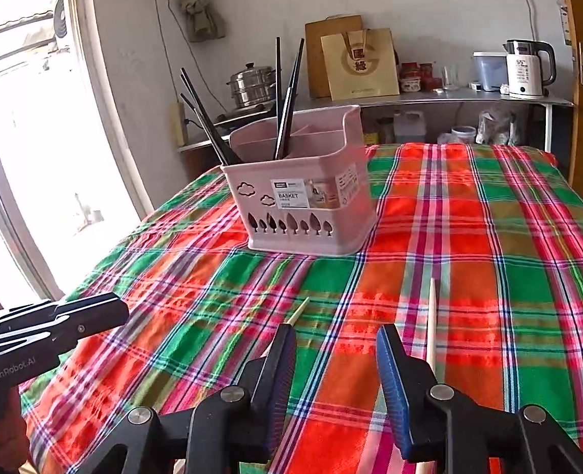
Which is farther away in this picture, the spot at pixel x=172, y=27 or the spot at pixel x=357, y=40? I think the spot at pixel x=172, y=27.
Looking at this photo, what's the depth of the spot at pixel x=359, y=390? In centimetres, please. Estimated at 18.7 cm.
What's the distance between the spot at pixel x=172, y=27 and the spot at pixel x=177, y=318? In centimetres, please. ~171.9 cm
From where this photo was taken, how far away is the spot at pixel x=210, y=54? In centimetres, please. Approximately 166.6 cm.
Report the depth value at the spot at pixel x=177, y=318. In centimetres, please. 30.7 cm.
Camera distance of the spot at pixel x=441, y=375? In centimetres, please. Approximately 17.5 cm.
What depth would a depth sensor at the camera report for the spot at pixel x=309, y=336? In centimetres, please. Depth: 24.2 cm.
